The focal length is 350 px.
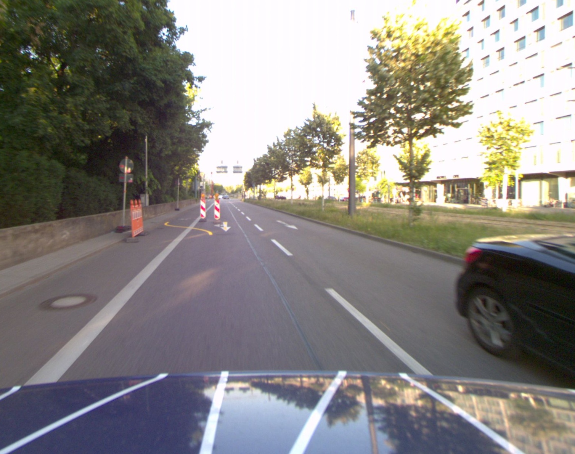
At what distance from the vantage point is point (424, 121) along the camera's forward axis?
11180 mm

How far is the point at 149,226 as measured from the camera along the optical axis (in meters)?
16.8

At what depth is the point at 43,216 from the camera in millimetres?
9839

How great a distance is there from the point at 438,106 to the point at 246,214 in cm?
1775

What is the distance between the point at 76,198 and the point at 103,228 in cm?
223

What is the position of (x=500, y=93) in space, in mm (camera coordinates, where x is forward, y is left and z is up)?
(53105, -28581, 18709)

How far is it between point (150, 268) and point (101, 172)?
475 inches

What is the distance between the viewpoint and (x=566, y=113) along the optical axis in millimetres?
43798

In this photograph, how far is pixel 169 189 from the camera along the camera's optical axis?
101 feet

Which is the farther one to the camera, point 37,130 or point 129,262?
point 37,130

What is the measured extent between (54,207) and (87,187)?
2.81 metres

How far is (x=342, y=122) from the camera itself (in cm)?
2215

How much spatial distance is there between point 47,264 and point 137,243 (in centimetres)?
353

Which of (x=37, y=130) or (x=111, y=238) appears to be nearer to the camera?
(x=37, y=130)

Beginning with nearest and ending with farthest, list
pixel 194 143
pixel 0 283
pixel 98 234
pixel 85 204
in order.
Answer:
pixel 0 283
pixel 98 234
pixel 85 204
pixel 194 143

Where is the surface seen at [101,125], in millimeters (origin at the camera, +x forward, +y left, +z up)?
(11634, 6966, 3739)

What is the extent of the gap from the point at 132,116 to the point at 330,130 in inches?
476

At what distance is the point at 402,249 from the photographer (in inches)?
385

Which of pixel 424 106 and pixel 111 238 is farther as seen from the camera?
pixel 111 238

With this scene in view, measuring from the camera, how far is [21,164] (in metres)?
9.59

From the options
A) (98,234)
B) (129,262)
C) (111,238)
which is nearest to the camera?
(129,262)

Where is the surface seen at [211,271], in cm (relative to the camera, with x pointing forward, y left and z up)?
(729, 169, -95)

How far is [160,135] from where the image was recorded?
16277 millimetres
